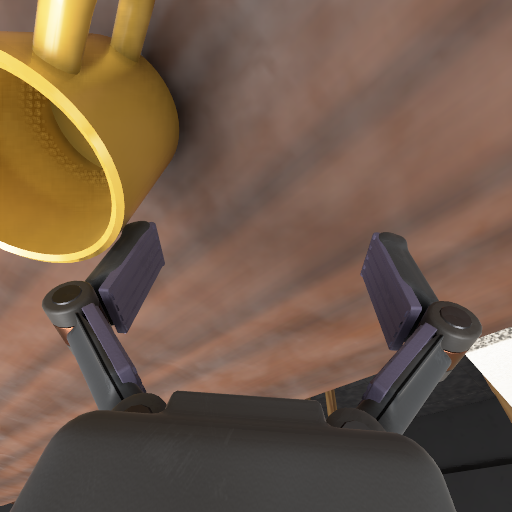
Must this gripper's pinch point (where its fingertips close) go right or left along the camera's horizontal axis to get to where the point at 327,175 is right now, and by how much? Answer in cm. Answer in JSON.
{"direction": "right", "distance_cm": 3.7}

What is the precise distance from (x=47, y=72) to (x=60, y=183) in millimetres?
76

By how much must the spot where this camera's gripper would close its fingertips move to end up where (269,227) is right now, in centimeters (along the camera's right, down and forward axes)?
(0.6, -1.4, 4.6)

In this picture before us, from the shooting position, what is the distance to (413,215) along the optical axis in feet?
0.560

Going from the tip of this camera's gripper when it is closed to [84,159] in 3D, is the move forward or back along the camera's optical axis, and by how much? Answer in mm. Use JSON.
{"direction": "forward", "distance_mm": 18}

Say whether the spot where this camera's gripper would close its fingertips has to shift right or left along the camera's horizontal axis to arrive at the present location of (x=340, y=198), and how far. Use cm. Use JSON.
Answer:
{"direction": "right", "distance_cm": 4.6}

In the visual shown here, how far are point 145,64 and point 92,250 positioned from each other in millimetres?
83

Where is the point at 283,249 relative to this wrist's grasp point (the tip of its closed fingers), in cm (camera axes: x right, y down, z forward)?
(1.6, 0.0, 5.6)

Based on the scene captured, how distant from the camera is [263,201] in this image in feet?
0.562

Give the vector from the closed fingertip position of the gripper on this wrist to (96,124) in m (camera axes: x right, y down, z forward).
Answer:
(-0.047, -0.032, -0.057)

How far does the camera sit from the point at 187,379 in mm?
311

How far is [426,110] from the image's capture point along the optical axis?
13.6 cm

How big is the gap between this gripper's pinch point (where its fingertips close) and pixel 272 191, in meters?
0.046

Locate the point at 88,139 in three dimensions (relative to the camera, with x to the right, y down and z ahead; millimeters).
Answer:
(-46, -32, 79)

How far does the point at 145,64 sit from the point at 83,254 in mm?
85

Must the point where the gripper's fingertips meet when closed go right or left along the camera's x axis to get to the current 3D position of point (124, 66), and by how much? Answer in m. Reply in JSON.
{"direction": "left", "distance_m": 0.052}

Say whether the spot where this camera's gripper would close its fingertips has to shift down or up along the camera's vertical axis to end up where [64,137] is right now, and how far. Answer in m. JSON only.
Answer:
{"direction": "up", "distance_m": 0.057}

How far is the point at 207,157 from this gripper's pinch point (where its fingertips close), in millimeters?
61

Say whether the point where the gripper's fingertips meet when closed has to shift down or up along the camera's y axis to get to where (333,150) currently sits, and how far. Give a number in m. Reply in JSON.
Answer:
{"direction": "up", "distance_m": 0.051}

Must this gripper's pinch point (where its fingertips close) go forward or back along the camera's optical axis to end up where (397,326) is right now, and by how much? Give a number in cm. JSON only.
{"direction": "back", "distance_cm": 3.5}
